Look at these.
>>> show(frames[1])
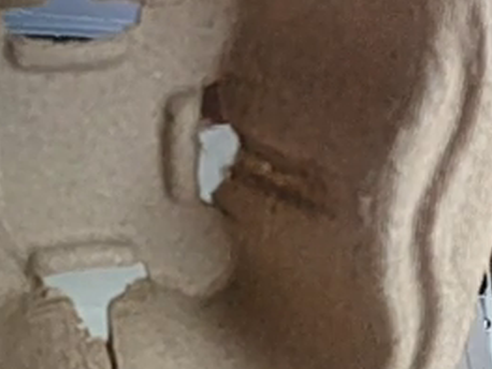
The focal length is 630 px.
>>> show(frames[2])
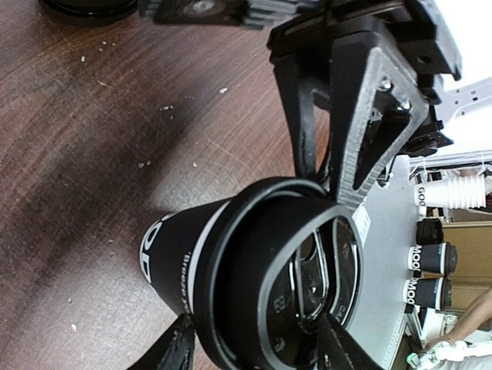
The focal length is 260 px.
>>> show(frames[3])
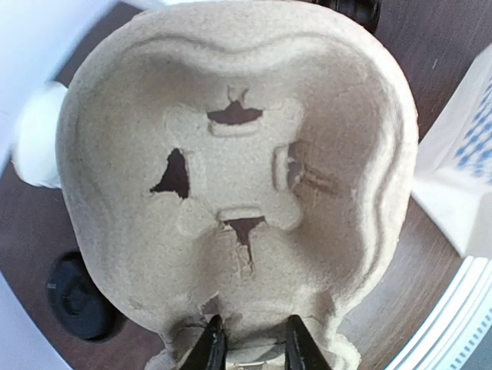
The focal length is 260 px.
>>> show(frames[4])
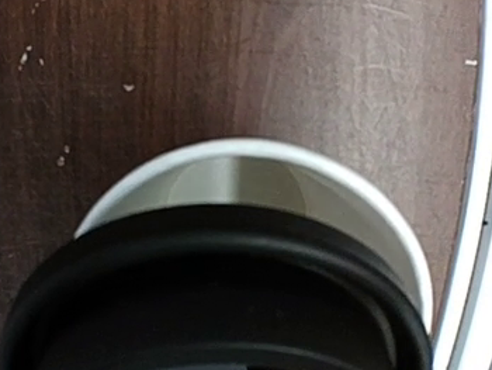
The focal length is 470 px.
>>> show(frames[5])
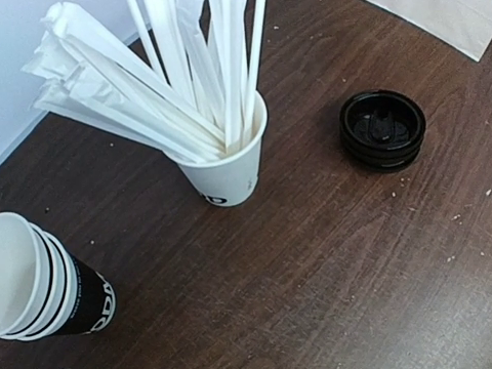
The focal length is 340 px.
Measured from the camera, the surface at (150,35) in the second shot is 17.5 cm away.
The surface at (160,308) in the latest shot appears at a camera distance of 31.0 cm.
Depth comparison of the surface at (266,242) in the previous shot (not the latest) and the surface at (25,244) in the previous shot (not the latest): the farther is the surface at (25,244) in the previous shot (not the latest).
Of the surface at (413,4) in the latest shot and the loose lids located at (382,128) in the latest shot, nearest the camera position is the loose lids located at (382,128) in the latest shot.
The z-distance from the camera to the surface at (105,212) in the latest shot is 36.1 cm.
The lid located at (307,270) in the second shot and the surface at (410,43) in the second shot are 10.4 cm apart.
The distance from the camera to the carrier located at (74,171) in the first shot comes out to 9.8 cm.
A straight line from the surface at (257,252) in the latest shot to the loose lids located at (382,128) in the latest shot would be 18.4 cm long.
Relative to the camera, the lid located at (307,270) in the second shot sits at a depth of 9.8 cm.
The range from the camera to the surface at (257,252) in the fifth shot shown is 32.8 cm.
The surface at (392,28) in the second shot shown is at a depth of 8.4 cm.
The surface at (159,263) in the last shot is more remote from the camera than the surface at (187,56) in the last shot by 7.7 cm.
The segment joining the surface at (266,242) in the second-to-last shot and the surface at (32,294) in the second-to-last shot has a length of 3.8 cm.
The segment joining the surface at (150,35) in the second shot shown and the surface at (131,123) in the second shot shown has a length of 8.1 cm.
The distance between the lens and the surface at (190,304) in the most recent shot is 31.0 cm.
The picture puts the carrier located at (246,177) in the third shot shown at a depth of 10.2 cm.
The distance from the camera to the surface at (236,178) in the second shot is 22.6 cm.
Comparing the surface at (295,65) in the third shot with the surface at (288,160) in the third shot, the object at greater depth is the surface at (288,160) in the third shot.
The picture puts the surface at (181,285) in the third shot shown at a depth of 8.9 cm.
